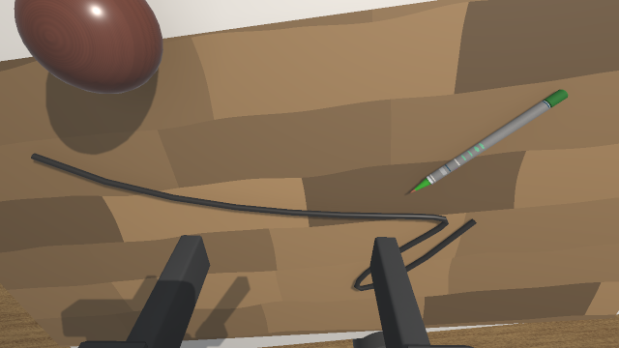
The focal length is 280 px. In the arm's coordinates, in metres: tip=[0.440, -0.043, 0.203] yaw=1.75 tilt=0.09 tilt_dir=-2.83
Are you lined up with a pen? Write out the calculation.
Pen: pixel (494, 137)
Where the gripper would land: (301, 148)
Offset right in the image ≈ 0.149 m
Offset up in the image ≈ 0.014 m
Image right, in the arm's axes = (cos(yaw), sin(yaw)) = (cos(1.75), sin(1.75)) = (-0.178, 0.984)
Image up, in the arm's axes = (-sin(yaw), cos(yaw)) = (-0.984, -0.178)
Move = offset right × image right + offset up × image up = 0.149 × (-0.178, 0.984) + 0.014 × (-0.984, -0.178) = (-0.040, 0.144) m
Target = tip + move = (0.440, -0.043) + (-0.040, 0.144) = (0.400, 0.101) m
Distance to move = √((-0.040)² + 0.144²) = 0.149 m
Lined up (within 0.02 m)? 0.149 ≥ 0.02, so no
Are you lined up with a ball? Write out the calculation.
Ball: pixel (93, 42)
Where the gripper would land: (301, 148)
Offset right in the image ≈ -0.097 m
Offset up in the image ≈ 0.084 m
Image right, in the arm's axes = (cos(yaw), sin(yaw)) = (cos(1.75), sin(1.75)) = (-0.178, 0.984)
Image up, in the arm's axes = (-sin(yaw), cos(yaw)) = (-0.984, -0.178)
Move = offset right × image right + offset up × image up = -0.097 × (-0.178, 0.984) + 0.084 × (-0.984, -0.178) = (-0.065, -0.110) m
Target = tip + move = (0.440, -0.043) + (-0.065, -0.110) = (0.375, -0.153) m
Distance to move = √((-0.065)² + (-0.110)²) = 0.128 m
Lined up (within 0.02 m)? 0.128 ≥ 0.02, so no
